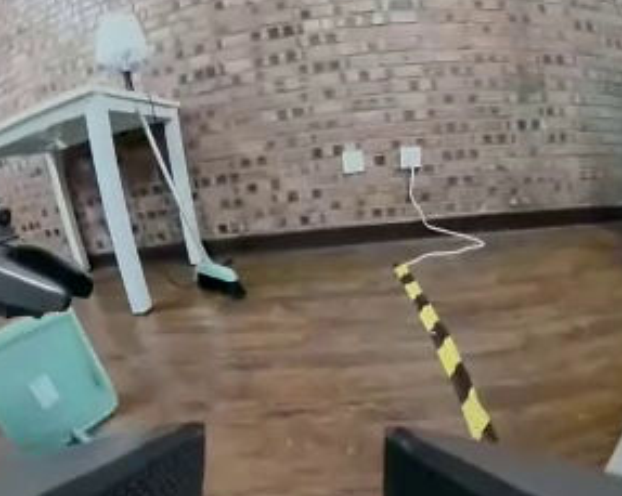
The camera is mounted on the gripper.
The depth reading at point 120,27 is 983 mm.
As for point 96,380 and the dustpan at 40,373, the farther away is point 96,380.
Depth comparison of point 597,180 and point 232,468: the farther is point 597,180.
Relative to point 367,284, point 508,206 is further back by 343 mm.
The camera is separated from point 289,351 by 717 mm.
